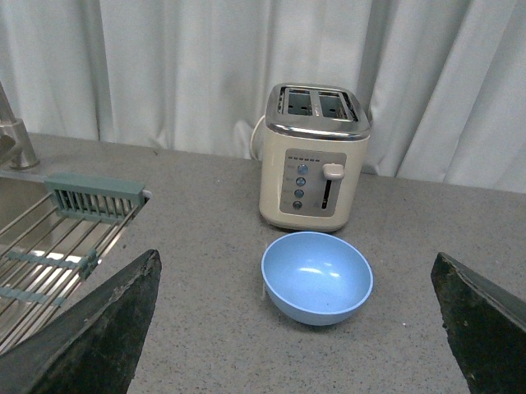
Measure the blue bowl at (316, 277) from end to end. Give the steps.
Actual size ≈ 13.5 cm
Endpoints: (277, 239), (352, 314)
Size in pixels = √((352 − 277)² + (314 − 239)²) = 106 px
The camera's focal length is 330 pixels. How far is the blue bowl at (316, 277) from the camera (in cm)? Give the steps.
Depth = focal length × actual size ÷ size in pixels = 330 × 13.5 ÷ 106 = 42.0 cm
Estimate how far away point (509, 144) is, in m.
0.648
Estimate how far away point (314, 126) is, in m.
0.445
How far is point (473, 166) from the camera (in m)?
0.687
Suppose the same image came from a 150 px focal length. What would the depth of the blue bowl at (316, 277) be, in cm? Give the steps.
Depth = focal length × actual size ÷ size in pixels = 150 × 13.5 ÷ 106 = 19.1 cm
